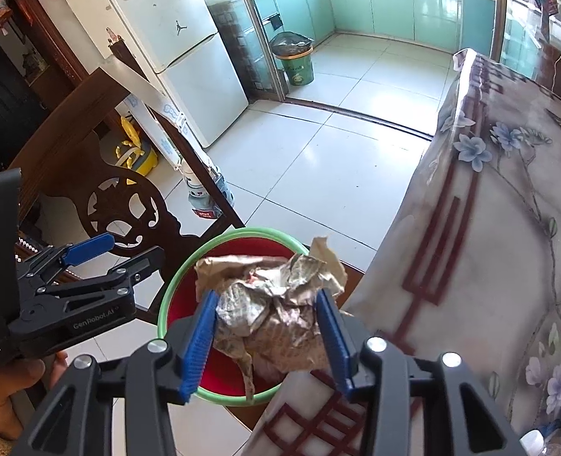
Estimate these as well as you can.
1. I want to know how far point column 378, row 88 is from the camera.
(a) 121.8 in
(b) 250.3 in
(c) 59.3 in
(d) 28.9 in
(c)
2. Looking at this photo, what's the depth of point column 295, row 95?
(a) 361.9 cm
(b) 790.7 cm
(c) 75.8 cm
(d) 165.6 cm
(d)
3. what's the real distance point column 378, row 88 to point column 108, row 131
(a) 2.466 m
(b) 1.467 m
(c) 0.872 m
(a)
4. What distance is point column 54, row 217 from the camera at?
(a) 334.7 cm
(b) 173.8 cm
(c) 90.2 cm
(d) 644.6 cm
(b)
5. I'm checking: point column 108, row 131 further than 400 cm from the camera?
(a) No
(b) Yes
(a)
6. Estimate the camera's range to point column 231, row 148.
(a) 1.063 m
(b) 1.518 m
(b)
